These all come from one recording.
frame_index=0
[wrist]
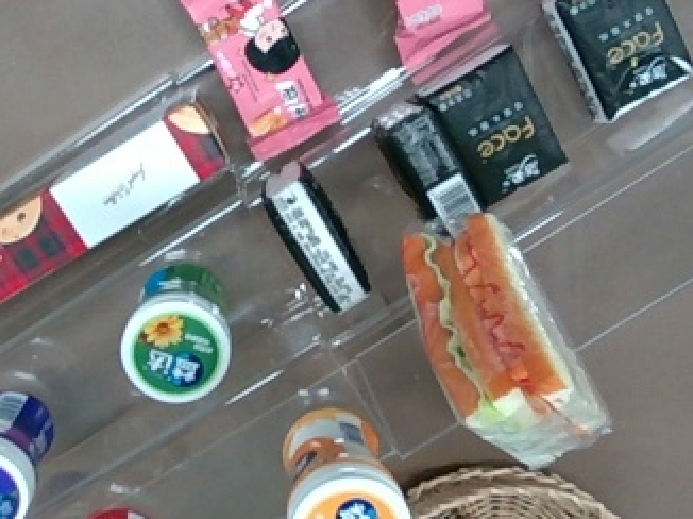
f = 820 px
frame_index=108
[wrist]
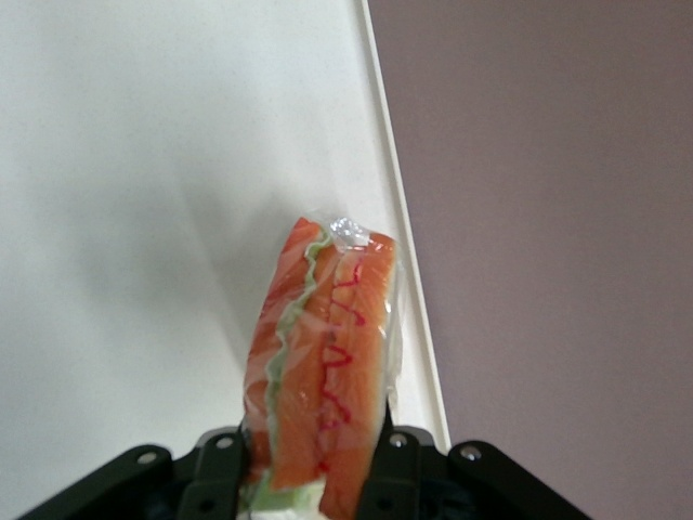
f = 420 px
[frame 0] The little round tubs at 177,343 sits 407mm from the camera.
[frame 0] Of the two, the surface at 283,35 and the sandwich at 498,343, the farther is the surface at 283,35.
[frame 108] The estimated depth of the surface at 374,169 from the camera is 245mm.
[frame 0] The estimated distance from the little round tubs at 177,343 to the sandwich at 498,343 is 156mm.
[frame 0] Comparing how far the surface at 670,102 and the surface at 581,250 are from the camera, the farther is the surface at 581,250.
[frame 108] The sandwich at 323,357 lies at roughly 123mm from the camera.
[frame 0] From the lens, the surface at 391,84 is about 534mm away.
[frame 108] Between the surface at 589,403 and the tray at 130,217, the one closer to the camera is the tray at 130,217.
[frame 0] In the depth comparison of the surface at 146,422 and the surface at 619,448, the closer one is the surface at 146,422.
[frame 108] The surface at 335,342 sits 125mm from the camera.
